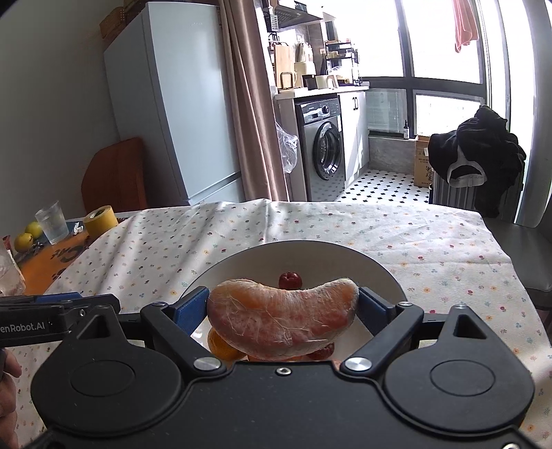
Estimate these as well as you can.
Seen from the camera, the point at (285,13) lies at a depth of 1.4 m.
The range from the camera to the point at (134,290) is 0.3 m.
Of the point at (106,117) and the point at (392,118), the one in front from the camera's view is the point at (106,117).
